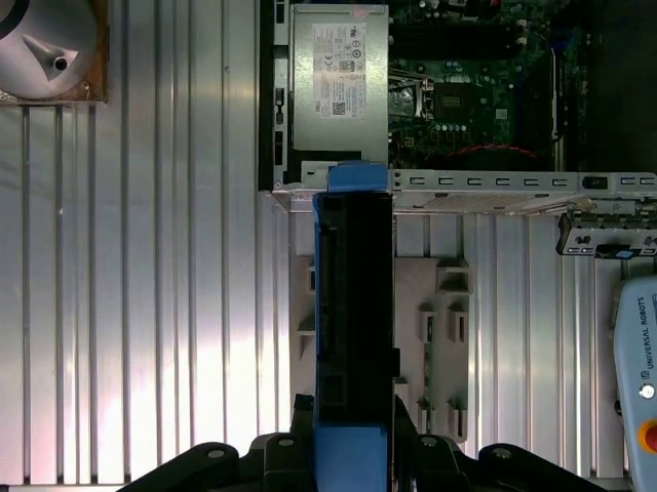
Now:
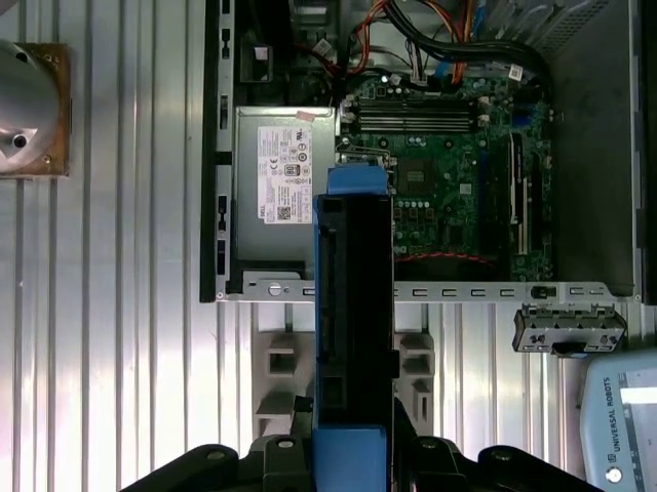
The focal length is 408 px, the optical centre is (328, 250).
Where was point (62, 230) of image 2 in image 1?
[100, 157]
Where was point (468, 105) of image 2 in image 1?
[505, 30]
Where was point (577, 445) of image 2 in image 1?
[608, 368]
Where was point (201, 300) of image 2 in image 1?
[260, 189]
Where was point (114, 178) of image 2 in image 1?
[152, 106]
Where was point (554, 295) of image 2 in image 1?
[605, 186]
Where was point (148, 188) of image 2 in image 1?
[186, 115]
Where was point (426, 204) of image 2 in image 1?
[463, 128]
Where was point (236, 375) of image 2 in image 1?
[274, 300]
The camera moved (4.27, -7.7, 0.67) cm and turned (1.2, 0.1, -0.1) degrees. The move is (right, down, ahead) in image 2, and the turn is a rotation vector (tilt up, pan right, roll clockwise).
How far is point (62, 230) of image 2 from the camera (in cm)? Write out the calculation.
In image 1: (100, 157)
Lens distortion: small
With the camera's turn undone = (100, 157) rotated by (-1.2, -0.1, 0.1) degrees = (100, 165)
Parallax in y = 165 − 230 = -65 px
Pixels from centre = 165 − 250 = -85 px
Depth = (focal length × move down − pixels from centre × move ahead) / parallax = (408 × (-7.7) − (-85) × 0.67) / (-65) = (-3141.6 − (-56.95)) / (-65) = -3084.65 / (-65) = 47.5 cm
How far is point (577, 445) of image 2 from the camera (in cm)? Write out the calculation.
In image 1: (608, 368)
Lens distortion: small
With the camera's turn undone = (608, 368) rotated by (-1.2, -0.1, 0.1) degrees = (609, 378)
Parallax in y = 378 − 445 = -67 px
Pixels from centre = 378 − 250 = 128 px
Depth = (focal length × move down − pixels from centre × move ahead) / parallax = (408 × (-7.7) − 128 × 0.67) / (-67) = (-3141.6 − 85.76) / (-67) = -3227.36 / (-67) = 48.2 cm
